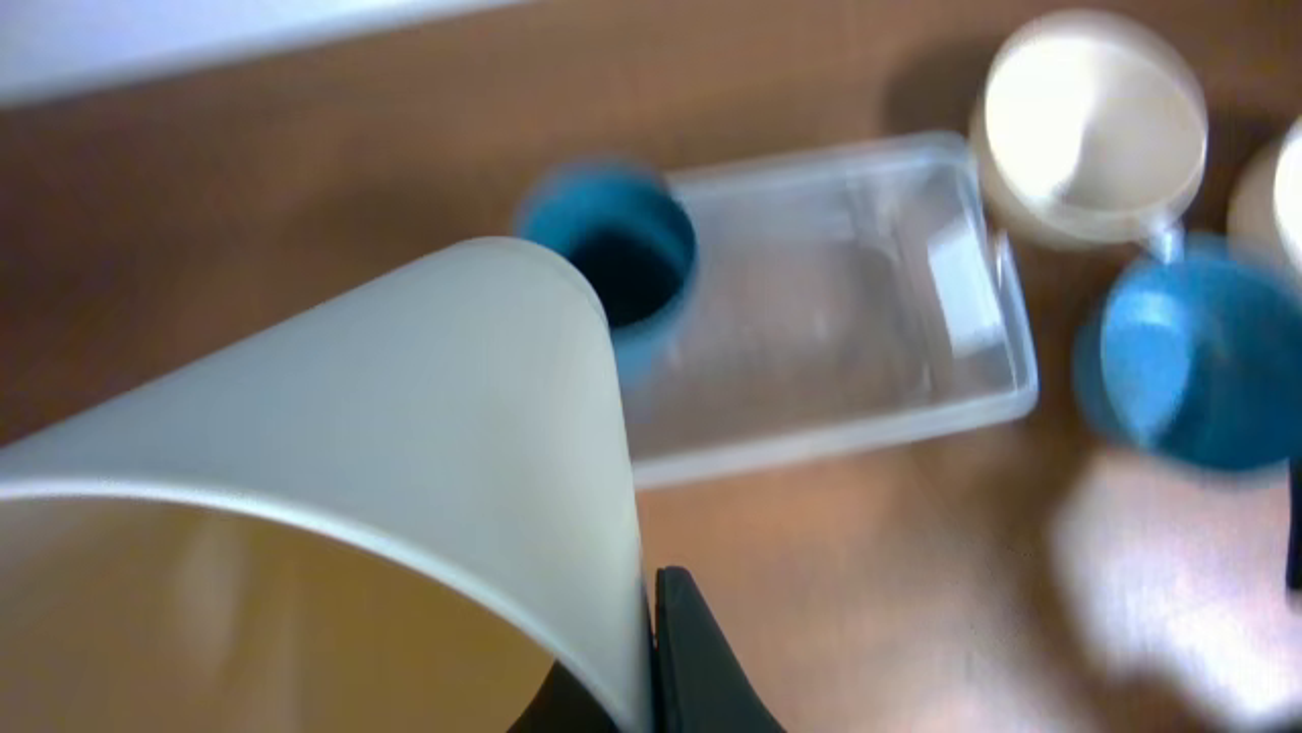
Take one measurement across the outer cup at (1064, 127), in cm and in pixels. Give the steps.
Actual size: about 17.5 cm
Opposite edges: (975, 121), (1205, 138)
Apparent size = sqrt((1205 - 975)^2 + (138 - 121)^2) = 231 px
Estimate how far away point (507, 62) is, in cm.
56.5
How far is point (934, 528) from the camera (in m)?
0.50
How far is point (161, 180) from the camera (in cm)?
53.5
